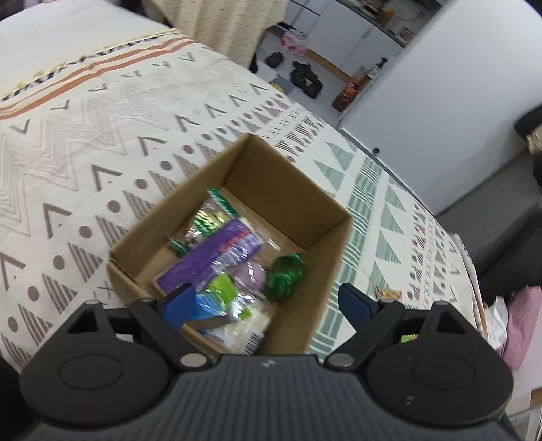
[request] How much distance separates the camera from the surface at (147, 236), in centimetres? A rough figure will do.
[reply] The surface at (147, 236) sits about 19 cm away.
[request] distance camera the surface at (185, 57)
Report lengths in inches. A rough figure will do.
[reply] About 19 in from the camera.
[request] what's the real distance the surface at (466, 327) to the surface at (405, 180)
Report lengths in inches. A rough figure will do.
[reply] It comes to 66 in.
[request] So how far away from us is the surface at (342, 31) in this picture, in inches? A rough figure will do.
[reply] It's roughly 73 in from the lens.
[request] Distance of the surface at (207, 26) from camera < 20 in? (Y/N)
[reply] N
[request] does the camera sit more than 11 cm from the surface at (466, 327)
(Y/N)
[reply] N
